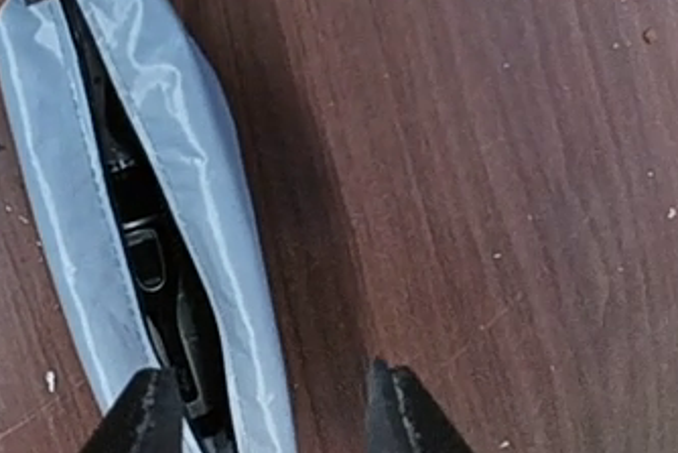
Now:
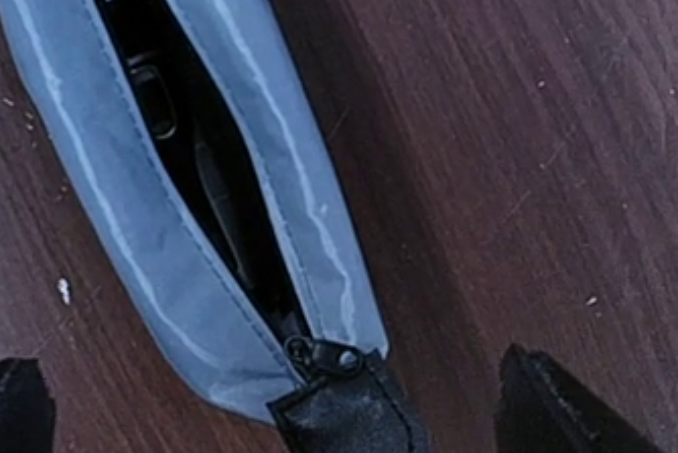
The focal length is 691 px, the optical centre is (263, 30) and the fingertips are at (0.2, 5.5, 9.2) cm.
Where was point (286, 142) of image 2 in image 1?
[249, 345]
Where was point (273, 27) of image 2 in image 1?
[254, 248]
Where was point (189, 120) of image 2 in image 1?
[176, 280]
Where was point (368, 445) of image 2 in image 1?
out of view
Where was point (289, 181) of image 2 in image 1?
[247, 373]
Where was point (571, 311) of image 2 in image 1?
[483, 452]
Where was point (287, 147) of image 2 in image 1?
[249, 348]
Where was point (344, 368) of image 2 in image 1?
out of view
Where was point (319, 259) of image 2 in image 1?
[260, 430]
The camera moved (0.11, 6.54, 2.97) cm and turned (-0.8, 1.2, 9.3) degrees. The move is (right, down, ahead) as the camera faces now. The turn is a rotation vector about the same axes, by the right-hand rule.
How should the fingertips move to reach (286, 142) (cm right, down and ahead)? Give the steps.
In image 1: (249, 345)
Lens distortion: too large to triangulate
Depth ≈ 16.9 cm
Right of the camera = (x - centre x) · depth / focal length = (286 - 263) · 16.9 / 691 = 0.6 cm
Down from the camera = (y - centre y) · depth / focal length = (142 - 30) · 16.9 / 691 = 2.7 cm
From the fingertips = (right, down, depth) - fingertips = (0.6, 2.7, 16.9) - (0.2, 5.5, 9.2) = (0.4, -2.8, 7.7) cm
Between the fingers? no
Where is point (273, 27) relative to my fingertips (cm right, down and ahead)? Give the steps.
In image 1: (254, 248)
Lens distortion: small
With the camera's turn undone = (254, 248) rotated by (0.8, -1.2, -9.3) degrees = (274, 237)
Parallax in y = 237 - 27 = 210 px
Pixels from centre = 237 - 30 = 207 px
Depth = (focal length · move down - pixels from centre · move ahead) / parallax = (691 · 6.54 - 207 · 2.97) / 210 = (4519.14 - 614.79) / 210 = 3904.35 / 210 = 18.6 cm
Right of the camera = (x - centre x) · depth / focal length = (273 - 263) · 18.6 / 691 = 0.3 cm
Down from the camera = (y - centre y) · depth / focal length = (27 - 30) · 18.6 / 691 = -0.1 cm
From the fingertips = (right, down, depth) - fingertips = (0.3, -0.1, 18.6) - (0.2, 5.5, 9.2) = (0.1, -5.6, 9.4) cm
Between the fingers? no
